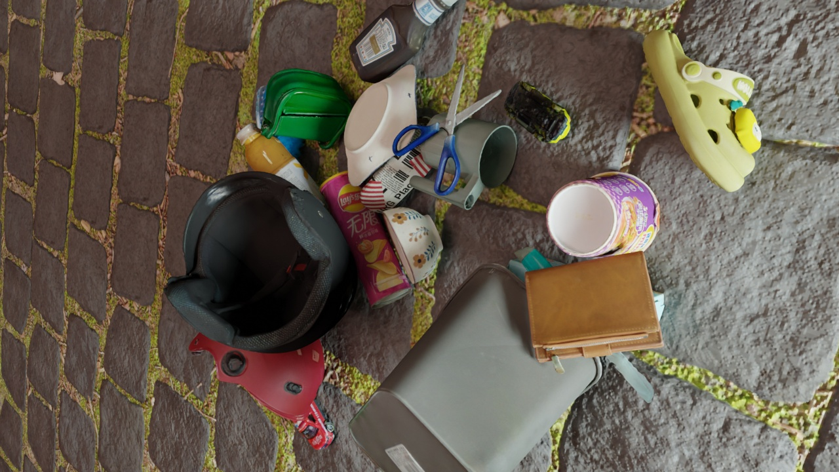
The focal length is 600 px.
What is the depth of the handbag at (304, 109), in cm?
96.3
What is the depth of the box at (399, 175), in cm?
87.5
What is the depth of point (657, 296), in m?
0.695
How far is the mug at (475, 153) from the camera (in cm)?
79.8
